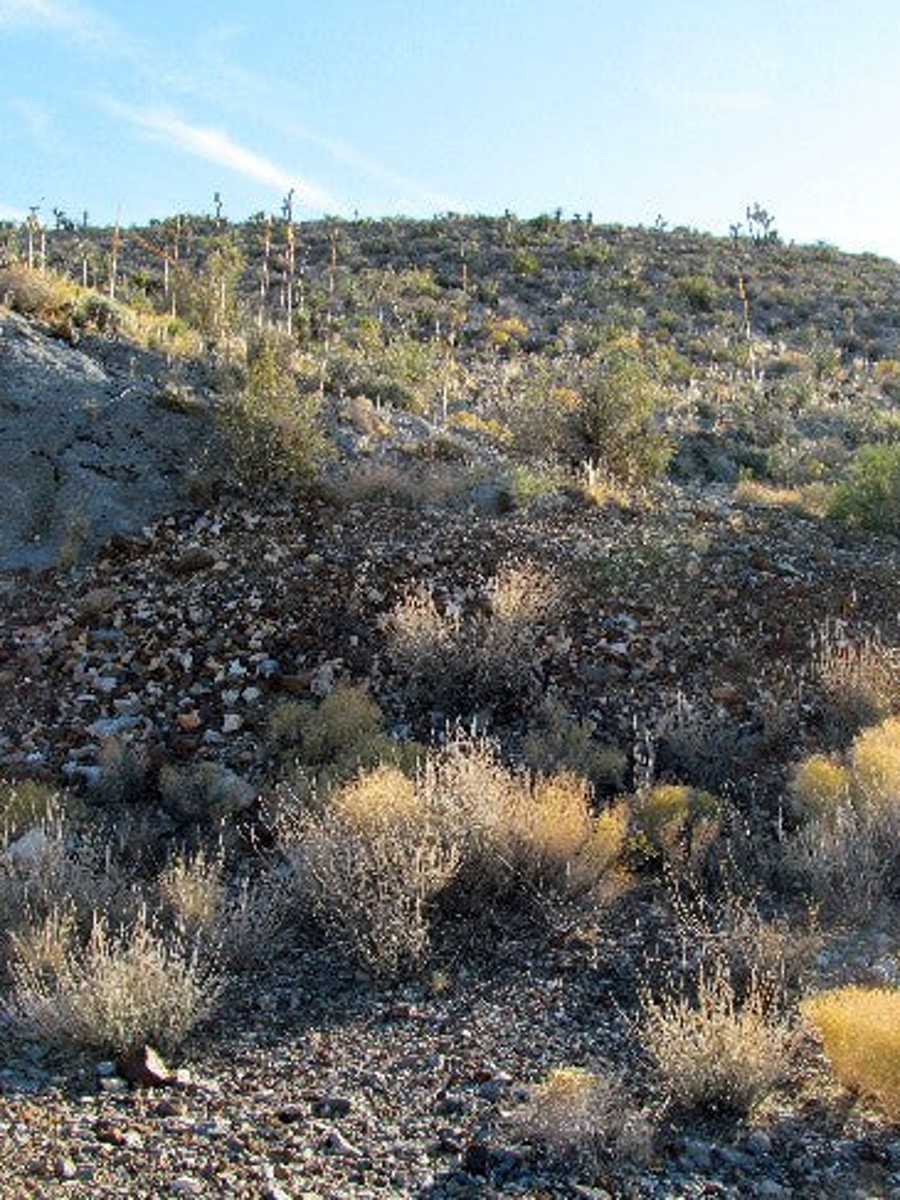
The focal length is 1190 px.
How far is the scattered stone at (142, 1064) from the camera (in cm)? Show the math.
Edge pixels: (118, 1071), (173, 1071)
Physical span ≈ 20.3 cm
Span in the image = 173 - 118 = 55 px
Distance from the camera = focal length × physical span / span in the image = 1190 × 20.3 / 55 = 439.2 cm
